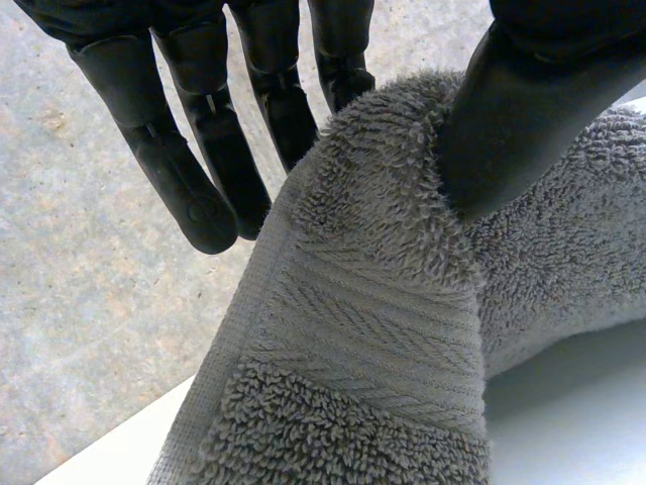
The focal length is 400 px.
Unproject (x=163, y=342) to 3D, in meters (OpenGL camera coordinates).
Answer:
(-0.241, -0.144, -0.591)

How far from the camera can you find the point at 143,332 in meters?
0.582

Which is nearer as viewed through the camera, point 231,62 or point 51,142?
point 51,142

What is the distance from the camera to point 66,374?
1.798ft

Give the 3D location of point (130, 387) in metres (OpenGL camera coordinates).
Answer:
(-0.283, -0.207, -0.576)

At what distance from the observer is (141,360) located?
581mm

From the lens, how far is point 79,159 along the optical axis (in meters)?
0.553

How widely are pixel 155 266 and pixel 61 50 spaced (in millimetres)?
327

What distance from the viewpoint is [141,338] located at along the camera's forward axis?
581mm

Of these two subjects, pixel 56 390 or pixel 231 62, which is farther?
pixel 231 62

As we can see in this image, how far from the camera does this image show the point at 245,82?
63.5cm

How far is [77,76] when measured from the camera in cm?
55.3

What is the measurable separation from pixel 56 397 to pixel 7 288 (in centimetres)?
16.3

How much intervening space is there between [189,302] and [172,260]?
0.228ft

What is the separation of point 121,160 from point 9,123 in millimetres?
140

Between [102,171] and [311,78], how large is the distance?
1.187 feet

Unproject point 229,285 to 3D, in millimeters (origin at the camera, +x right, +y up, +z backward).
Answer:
(-149, -63, -626)

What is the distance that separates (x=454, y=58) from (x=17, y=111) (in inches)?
29.04

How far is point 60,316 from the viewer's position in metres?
0.546

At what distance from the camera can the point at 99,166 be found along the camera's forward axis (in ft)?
1.844
